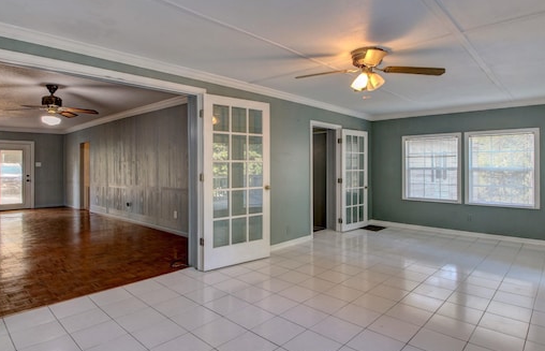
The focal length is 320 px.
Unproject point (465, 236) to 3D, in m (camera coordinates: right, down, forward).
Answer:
(3.63, 1.15, 6.04)

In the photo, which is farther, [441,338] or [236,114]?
[236,114]

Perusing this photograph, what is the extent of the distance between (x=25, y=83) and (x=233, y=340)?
15.9 feet

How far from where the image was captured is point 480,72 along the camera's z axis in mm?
3807

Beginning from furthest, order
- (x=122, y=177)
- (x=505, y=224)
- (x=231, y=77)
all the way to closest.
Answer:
(x=122, y=177), (x=505, y=224), (x=231, y=77)

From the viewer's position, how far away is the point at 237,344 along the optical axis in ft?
8.20

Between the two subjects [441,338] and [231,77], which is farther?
[231,77]

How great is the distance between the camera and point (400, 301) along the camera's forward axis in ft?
10.6

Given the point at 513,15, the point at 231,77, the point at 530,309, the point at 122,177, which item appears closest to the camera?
the point at 513,15

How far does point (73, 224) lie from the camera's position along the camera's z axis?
24.5 ft

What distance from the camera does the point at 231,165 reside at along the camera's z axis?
437cm

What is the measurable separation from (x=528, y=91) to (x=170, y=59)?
16.9 feet

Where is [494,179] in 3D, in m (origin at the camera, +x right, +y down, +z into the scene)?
(4.05, 0.07, 5.82)

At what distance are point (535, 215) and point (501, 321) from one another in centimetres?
362

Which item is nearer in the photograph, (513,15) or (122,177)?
(513,15)

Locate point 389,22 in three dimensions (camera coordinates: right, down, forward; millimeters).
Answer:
(927, -1211, 2501)

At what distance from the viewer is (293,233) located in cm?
553

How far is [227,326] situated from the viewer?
9.07 ft

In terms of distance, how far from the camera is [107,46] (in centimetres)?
317

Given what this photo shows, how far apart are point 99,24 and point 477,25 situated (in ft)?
10.1

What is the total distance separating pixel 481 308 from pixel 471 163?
12.5 feet

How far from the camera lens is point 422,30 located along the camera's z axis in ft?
8.71

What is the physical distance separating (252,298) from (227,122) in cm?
223
